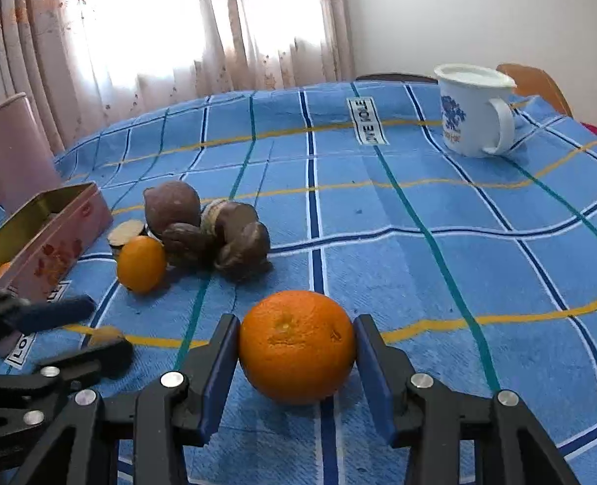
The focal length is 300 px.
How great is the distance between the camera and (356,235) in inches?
7.92

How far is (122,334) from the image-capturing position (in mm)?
159

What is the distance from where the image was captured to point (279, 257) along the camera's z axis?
20.0 cm

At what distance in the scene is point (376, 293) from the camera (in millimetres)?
158

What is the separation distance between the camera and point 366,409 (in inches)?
4.31

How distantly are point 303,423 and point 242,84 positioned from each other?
160.2 centimetres

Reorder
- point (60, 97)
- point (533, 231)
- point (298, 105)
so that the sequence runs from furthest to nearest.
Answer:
point (60, 97), point (298, 105), point (533, 231)

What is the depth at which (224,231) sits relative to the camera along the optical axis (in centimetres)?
19.7

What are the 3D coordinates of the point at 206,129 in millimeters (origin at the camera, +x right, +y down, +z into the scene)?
(-136, -167, 411)

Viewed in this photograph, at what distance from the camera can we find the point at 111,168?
0.421 metres

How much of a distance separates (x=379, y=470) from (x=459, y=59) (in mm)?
2499

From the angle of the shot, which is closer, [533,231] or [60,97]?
[533,231]

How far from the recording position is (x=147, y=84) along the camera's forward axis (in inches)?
42.22

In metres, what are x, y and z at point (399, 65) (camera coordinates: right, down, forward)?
(0.810, -1.410, 2.021)

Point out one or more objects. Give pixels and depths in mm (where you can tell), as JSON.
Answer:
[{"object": "white enamel mug", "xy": [473, 112], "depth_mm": 262}, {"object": "pink board", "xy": [6, 151]}, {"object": "tin", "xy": [60, 225], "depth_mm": 213}, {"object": "large orange", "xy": [297, 345], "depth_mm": 97}]

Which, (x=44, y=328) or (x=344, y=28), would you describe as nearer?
(x=44, y=328)

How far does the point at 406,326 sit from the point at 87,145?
607 millimetres

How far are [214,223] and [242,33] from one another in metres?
1.564
